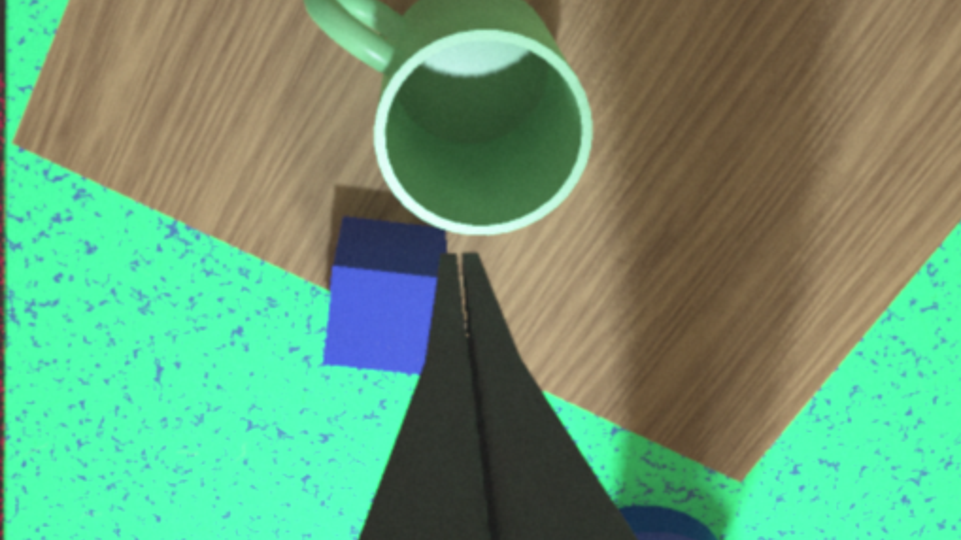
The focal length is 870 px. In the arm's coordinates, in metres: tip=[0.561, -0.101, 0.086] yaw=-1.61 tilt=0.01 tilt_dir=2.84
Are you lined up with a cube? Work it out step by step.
Cube: pixel (382, 295)
Where the gripper would land: (440, 51)
Offset right in the image: about -0.026 m
Offset up in the image: about -0.084 m
Image right, in the arm's axes = (cos(yaw), sin(yaw)) = (cos(-1.61), sin(-1.61)) = (-0.039, -0.999)
Image up, in the arm's axes = (-sin(yaw), cos(yaw)) = (0.999, -0.039)
Move = offset right * image right + offset up * image up = -0.026 * (-0.039, -0.999) + (-0.084) * (0.999, -0.039) = (-0.083, 0.029) m
Goal = tip + move = (0.561, -0.101) + (-0.083, 0.029) = (0.478, -0.072) m
Length of the move = sqrt((-0.083)^2 + 0.029^2) = 0.088 m
Lined up (within 0.02 m)? 0.088 >= 0.02, so no
